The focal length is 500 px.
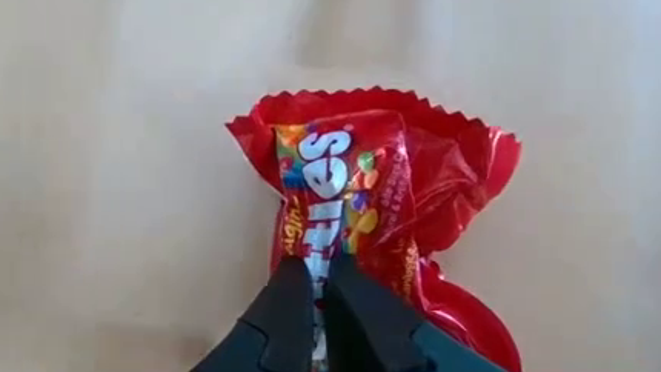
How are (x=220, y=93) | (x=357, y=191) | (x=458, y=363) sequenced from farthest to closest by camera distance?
(x=220, y=93) → (x=357, y=191) → (x=458, y=363)

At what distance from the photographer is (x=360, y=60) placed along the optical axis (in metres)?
0.126

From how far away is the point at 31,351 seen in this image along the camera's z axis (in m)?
0.115

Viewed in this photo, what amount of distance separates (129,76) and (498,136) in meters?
0.089

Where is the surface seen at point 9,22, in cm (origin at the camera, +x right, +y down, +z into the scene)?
(-8.5, -4.4, 12.4)

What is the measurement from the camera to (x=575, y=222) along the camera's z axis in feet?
0.403

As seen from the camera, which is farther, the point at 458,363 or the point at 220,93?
the point at 220,93

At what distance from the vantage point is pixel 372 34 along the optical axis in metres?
0.126

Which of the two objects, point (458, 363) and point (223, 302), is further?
point (223, 302)

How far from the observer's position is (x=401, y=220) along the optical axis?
103 millimetres

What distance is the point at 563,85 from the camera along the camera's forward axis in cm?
12.7

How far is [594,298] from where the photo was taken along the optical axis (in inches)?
4.77

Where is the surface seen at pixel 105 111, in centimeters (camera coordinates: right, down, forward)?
(-5.8, -1.9, 12.2)

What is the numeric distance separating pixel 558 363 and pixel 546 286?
1.8 centimetres

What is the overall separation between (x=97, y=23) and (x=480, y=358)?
0.389 ft

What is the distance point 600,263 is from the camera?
0.400ft

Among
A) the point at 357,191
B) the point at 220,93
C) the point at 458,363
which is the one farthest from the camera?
the point at 220,93

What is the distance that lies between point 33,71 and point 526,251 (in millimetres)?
132

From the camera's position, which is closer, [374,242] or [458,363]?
[458,363]

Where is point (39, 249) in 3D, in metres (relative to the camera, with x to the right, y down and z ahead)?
(-0.073, 0.016, 0.117)

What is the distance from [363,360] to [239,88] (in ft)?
0.253

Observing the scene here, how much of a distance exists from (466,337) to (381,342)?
0.131 ft

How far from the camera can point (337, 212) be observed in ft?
0.332
